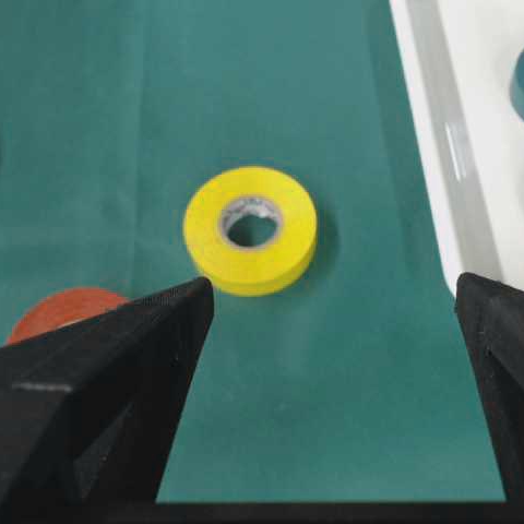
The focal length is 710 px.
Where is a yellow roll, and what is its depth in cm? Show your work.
Location: (262, 191)
Edge pixels: (183, 231), (316, 231)
Span in pixels = 316 − 183 = 133 px
Real span ≈ 7.2 cm
Distance = focal length × real span / span in pixels = 710 × 7.2 / 133 = 38.4 cm
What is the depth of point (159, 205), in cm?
41.2
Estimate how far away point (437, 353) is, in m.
0.377
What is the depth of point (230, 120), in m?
0.440
